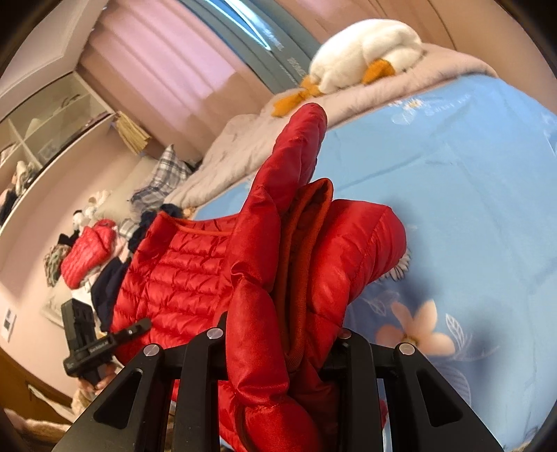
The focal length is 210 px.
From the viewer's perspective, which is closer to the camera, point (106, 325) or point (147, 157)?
point (106, 325)

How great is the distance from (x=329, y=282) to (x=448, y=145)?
1.278 ft

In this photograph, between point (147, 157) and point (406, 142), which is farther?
point (147, 157)

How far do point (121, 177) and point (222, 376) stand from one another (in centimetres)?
192.8

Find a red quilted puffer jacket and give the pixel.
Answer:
[180, 271]

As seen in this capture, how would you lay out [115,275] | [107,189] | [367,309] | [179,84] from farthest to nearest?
[107,189]
[179,84]
[115,275]
[367,309]

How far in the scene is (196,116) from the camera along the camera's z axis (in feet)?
4.495

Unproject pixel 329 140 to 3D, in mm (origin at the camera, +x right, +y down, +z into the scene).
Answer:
(152, -289, 569)

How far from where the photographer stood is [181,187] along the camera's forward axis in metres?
1.106

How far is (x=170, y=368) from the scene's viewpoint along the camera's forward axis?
0.061m

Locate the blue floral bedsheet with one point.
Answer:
(470, 209)

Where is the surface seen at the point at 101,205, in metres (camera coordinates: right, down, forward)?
(-1.243, -0.238, 1.127)

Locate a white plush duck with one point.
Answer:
[366, 52]

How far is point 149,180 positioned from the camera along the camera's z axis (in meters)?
1.190

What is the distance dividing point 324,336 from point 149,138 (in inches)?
71.73

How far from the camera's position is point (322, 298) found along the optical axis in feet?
0.287

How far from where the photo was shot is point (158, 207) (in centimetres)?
111.5

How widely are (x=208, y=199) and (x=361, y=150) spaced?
0.731 m

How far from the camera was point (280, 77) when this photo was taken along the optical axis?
1.087m

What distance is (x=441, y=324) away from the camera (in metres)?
0.160
